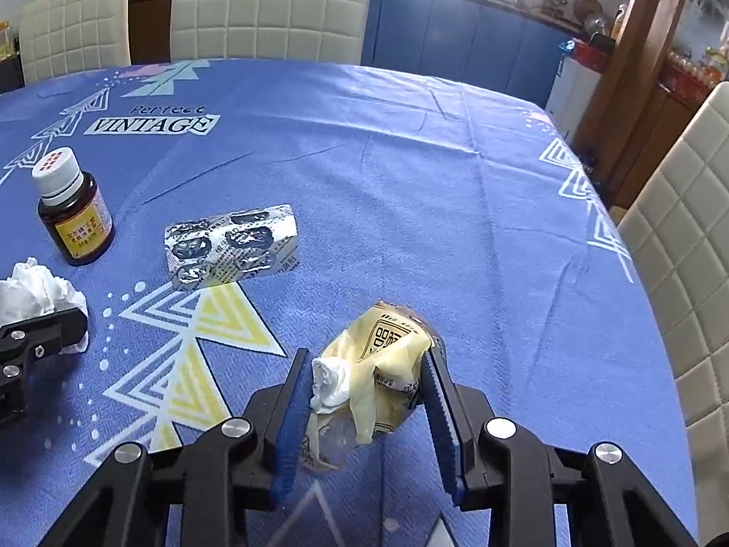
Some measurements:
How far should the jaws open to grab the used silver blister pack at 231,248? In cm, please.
3.8
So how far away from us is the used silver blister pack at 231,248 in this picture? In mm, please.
185
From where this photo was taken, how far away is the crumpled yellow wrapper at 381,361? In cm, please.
11.6
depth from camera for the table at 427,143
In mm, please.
312
